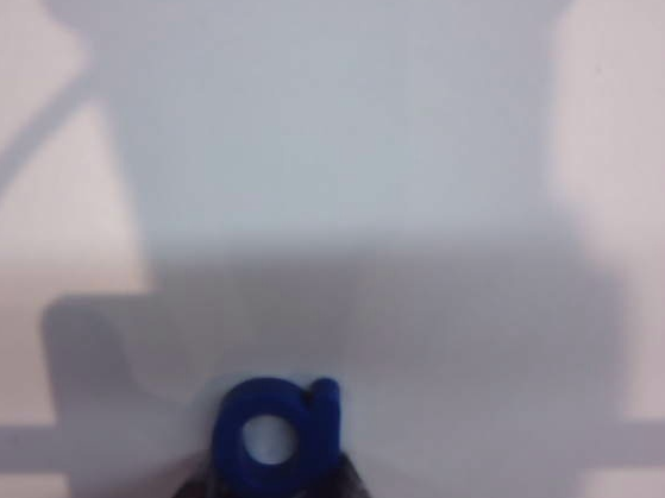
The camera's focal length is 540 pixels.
[INFO] distance from camera to the spot at pixel (372, 315) (cm): 9.7
[INFO] the spot at pixel (372, 315) to the spot at pixel (573, 413) dist (cm): 4.5
[INFO] the spot at pixel (154, 74) distance to camera (cm): 8.3
[INFO] the spot at pixel (215, 367) observed depth (cm): 9.8
